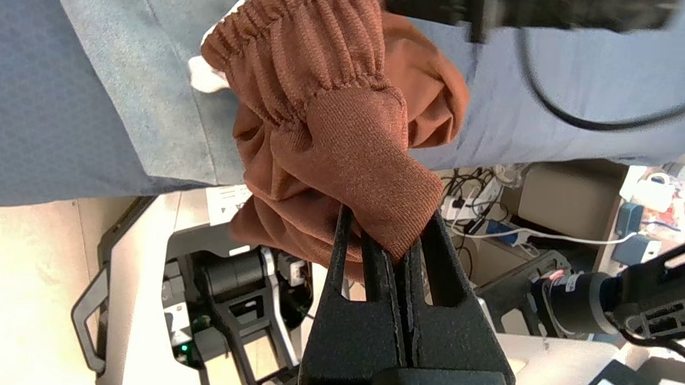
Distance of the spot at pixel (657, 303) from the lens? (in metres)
0.413m
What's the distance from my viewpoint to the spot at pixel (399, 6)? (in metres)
0.318m
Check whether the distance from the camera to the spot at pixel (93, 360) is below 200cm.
yes
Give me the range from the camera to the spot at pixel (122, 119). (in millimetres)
284mm
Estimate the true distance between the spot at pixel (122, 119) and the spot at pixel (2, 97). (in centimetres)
7.6cm
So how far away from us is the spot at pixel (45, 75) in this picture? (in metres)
0.270m
